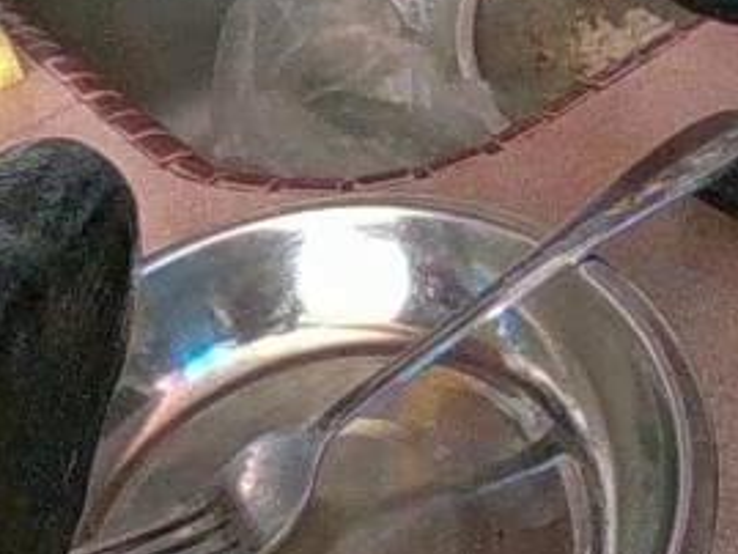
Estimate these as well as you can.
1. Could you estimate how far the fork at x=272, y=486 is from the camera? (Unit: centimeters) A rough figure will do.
23cm
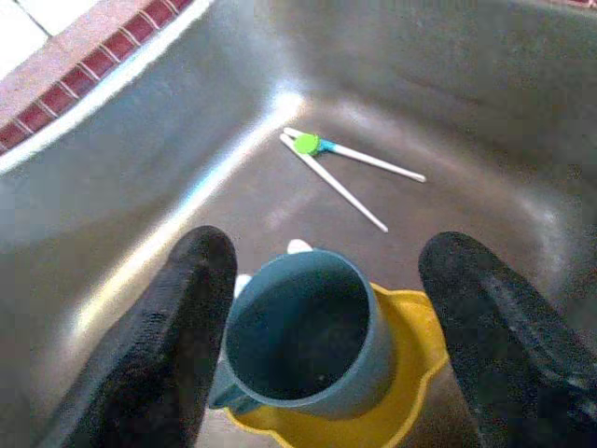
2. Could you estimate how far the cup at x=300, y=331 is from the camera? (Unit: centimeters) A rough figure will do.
25cm
